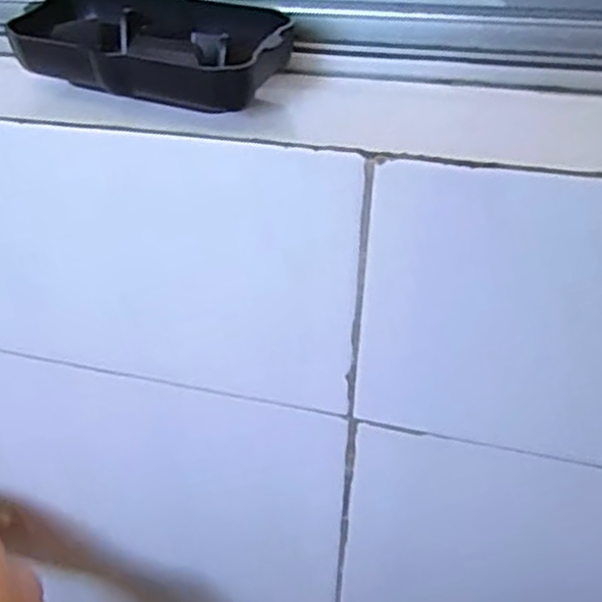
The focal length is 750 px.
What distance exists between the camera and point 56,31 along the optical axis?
0.946 feet

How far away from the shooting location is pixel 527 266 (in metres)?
0.289

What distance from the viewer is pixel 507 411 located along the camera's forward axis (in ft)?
1.093

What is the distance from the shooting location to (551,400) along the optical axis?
32.6 cm

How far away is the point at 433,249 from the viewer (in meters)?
0.288

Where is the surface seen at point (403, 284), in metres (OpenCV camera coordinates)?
(0.039, -0.006, 0.300)

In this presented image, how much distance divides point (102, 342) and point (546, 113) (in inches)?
8.87

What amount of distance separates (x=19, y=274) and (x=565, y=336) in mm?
252

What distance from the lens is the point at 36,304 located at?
0.370 m

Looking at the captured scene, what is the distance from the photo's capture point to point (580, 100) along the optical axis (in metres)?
0.291

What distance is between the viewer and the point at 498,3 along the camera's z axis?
1.047 feet

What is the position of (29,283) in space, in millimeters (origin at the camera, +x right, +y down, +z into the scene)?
(-138, -9, 364)

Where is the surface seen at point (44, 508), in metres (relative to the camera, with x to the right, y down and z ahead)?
(-0.171, 0.138, 0.475)

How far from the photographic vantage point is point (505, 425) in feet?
1.104
